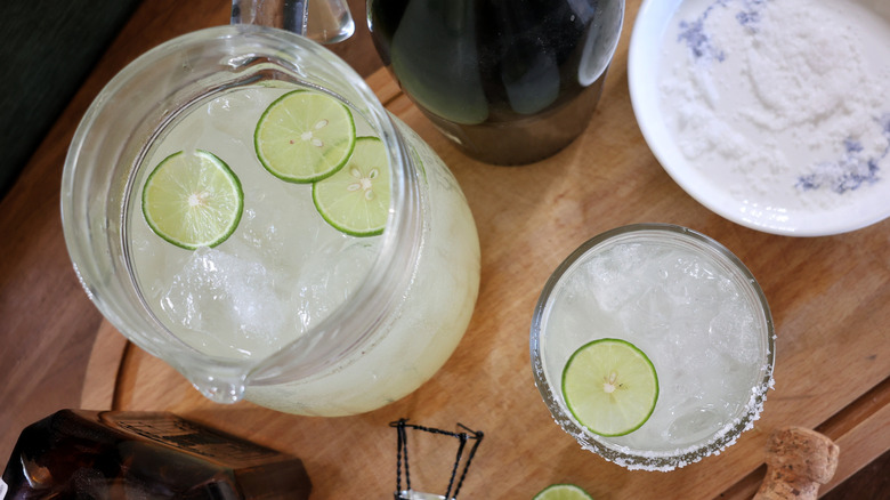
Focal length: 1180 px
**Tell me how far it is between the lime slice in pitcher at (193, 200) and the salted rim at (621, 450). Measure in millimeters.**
Roughly 219 millimeters in a straight line.

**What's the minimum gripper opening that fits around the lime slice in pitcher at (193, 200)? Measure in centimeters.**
Maybe 4 centimeters.

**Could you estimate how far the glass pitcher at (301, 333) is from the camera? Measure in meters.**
Somewhere near 0.48 meters.

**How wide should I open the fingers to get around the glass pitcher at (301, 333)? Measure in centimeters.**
About 14 centimeters, judging by the image.

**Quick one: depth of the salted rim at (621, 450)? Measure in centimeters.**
Maybe 53 centimeters.

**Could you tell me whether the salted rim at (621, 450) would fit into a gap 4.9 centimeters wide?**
no

